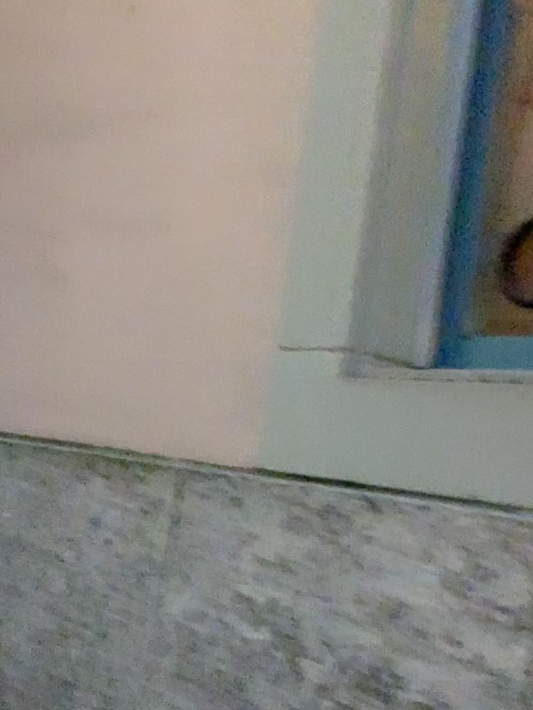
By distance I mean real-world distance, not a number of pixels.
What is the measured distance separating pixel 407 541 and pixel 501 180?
57 cm

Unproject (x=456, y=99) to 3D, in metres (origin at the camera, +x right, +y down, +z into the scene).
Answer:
(0.27, -0.36, 1.37)

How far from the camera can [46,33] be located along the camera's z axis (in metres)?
1.98

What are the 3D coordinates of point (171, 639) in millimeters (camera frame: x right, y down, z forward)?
(-139, 414, 1353)

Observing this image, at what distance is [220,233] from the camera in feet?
4.85

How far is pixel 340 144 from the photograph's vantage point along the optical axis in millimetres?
1331

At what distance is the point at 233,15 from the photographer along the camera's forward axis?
1548 mm

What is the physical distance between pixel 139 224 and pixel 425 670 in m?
0.91

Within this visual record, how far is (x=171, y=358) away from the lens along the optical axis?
1.51m

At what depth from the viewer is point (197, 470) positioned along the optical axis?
1398 mm

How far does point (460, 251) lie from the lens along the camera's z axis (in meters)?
1.34

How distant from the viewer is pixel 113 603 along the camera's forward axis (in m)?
1.46

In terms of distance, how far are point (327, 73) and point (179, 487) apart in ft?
2.09

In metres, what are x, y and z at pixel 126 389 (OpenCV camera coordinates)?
(-0.23, 0.06, 1.58)

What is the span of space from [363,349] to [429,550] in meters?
0.30

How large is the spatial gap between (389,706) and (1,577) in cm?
89

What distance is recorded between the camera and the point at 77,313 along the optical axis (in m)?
1.72

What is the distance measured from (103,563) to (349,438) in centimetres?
51
